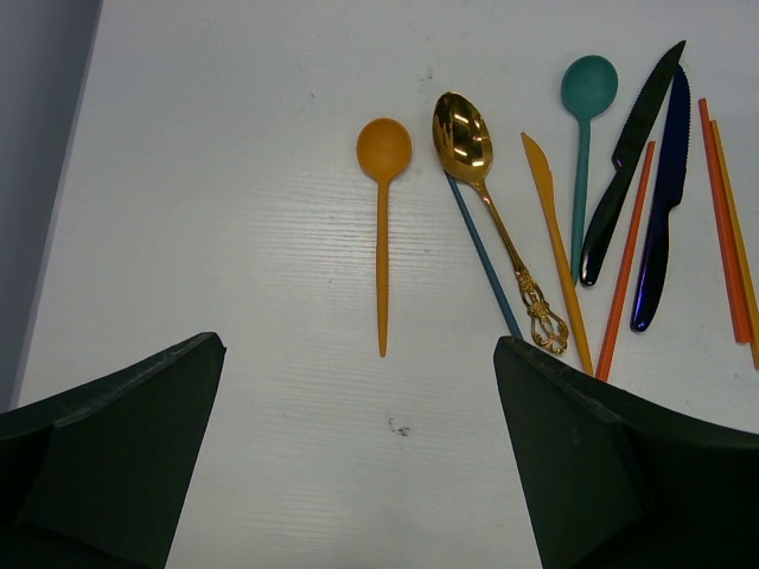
Suppose someone rolled the teal spoon @ (586, 90) directly at the gold spoon @ (465, 133). Would it head toward the left or right of the photo?
[1] right
[2] left
Answer:
2
Suppose each object is pasted where the other one was. Is the gold spoon @ (465, 133) now to the left or right of the black knife @ (629, 167)?
[1] right
[2] left
Answer:
1
Suppose another picture is butted against this photo's right edge. Is the orange knife @ (553, 237) nearer that shared border than the opposite edge?
[1] no
[2] yes
Answer:
2
To have a horizontal scan of the image reach the orange spoon @ (381, 225) before the black knife @ (629, 167), should it begin at the left or right edge?
[1] right
[2] left
Answer:
2
